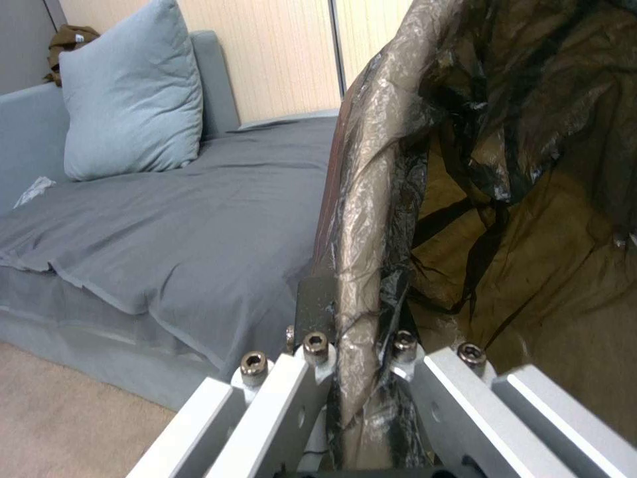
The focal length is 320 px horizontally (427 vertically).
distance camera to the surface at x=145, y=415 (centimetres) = 68.9
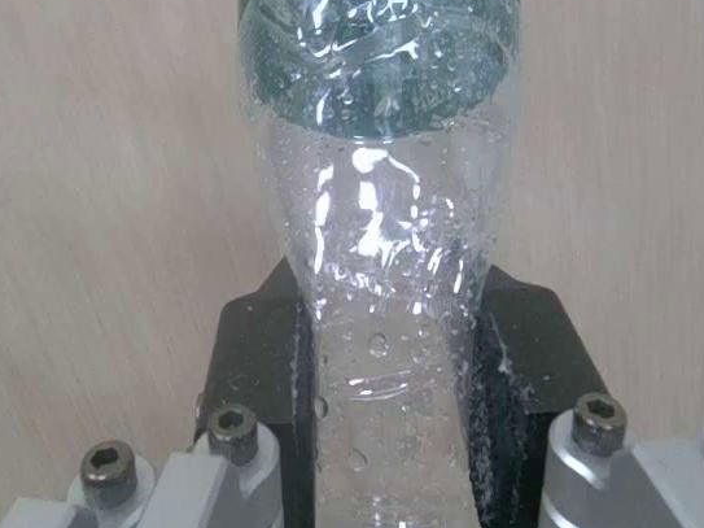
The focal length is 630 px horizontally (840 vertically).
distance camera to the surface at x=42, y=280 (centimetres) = 29.0
